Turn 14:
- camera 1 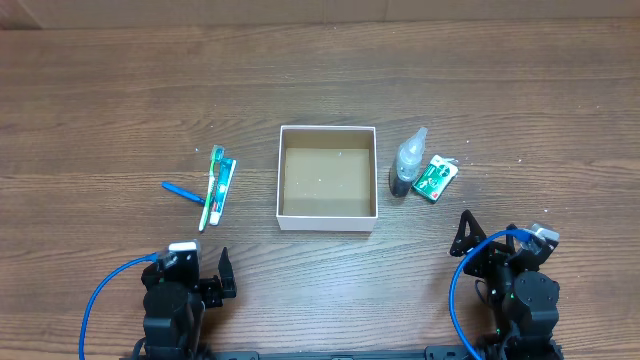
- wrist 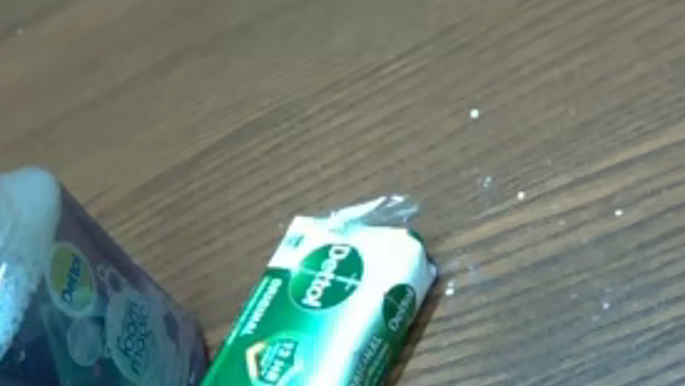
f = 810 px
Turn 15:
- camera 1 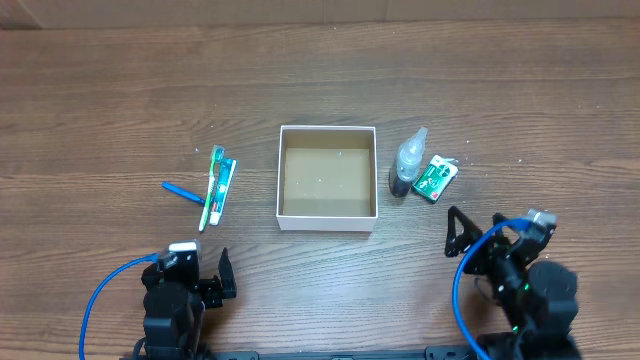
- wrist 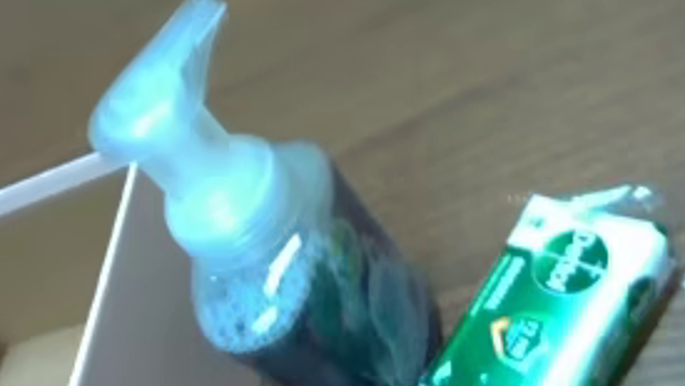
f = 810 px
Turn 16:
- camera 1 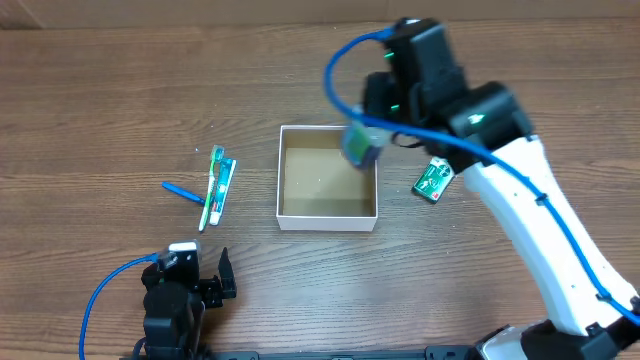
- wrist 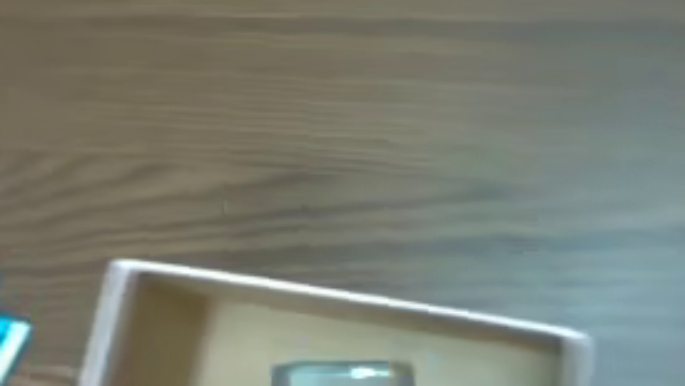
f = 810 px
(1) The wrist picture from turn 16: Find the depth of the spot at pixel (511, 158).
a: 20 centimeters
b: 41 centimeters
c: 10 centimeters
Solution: b: 41 centimeters
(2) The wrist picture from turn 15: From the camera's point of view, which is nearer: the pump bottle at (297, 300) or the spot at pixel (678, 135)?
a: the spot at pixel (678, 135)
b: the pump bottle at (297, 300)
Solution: b: the pump bottle at (297, 300)
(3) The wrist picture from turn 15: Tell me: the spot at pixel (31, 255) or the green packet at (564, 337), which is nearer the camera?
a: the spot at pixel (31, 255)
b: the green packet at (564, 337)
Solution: b: the green packet at (564, 337)
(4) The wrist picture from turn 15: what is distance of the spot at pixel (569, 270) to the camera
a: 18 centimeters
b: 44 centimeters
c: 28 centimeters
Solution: c: 28 centimeters
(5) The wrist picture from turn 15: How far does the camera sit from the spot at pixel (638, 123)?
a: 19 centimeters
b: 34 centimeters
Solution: b: 34 centimeters
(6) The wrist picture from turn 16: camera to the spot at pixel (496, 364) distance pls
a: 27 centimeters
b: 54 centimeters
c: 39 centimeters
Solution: c: 39 centimeters
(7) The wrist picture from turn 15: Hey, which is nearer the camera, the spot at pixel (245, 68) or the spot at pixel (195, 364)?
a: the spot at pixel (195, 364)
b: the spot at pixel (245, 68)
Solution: a: the spot at pixel (195, 364)
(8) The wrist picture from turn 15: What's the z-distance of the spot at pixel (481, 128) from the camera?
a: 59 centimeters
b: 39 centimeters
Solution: b: 39 centimeters
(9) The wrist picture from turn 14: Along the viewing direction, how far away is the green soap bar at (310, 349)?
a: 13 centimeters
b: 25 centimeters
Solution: b: 25 centimeters
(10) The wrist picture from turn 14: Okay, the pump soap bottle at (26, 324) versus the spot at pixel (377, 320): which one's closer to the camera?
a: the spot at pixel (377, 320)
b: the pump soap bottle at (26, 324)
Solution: b: the pump soap bottle at (26, 324)
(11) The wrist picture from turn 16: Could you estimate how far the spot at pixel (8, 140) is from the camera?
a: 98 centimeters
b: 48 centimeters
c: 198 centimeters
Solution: b: 48 centimeters
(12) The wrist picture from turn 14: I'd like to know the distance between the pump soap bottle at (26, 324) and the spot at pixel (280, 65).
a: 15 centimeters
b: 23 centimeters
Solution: b: 23 centimeters
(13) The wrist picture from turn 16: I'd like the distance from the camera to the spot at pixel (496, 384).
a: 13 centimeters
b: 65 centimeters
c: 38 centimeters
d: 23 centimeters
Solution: c: 38 centimeters
